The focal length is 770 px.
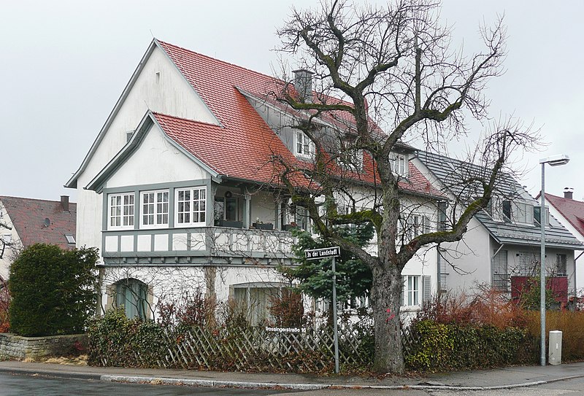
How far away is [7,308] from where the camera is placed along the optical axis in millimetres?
29109

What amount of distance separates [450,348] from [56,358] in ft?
41.6

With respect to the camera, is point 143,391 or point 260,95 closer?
point 143,391

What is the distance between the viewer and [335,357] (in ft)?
60.4

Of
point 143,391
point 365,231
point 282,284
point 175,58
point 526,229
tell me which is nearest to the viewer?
point 143,391

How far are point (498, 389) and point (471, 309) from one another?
171 inches

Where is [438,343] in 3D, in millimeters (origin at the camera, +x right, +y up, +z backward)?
(3689, -3661, -19375)

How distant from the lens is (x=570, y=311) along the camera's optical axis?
27.7 metres

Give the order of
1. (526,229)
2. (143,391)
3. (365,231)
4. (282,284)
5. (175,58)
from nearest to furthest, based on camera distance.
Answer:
1. (143,391)
2. (365,231)
3. (282,284)
4. (175,58)
5. (526,229)

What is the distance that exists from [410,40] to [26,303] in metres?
15.3

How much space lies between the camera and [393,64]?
61.9 ft

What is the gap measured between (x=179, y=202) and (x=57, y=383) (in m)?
9.17

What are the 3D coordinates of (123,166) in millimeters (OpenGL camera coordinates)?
(-6217, 1155, -28281)

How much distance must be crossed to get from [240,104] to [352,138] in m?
13.0

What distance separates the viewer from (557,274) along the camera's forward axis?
45531mm

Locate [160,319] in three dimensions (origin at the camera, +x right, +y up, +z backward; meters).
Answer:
(-3.90, -3.61, -22.73)

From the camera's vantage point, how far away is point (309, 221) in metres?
28.7

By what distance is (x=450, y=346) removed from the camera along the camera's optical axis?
19688 mm

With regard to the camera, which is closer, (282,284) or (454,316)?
(454,316)

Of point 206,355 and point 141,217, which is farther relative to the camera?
point 141,217

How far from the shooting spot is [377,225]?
18906 millimetres

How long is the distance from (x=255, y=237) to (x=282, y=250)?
4.63 ft

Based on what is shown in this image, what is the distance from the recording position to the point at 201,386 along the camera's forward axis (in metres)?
17.7
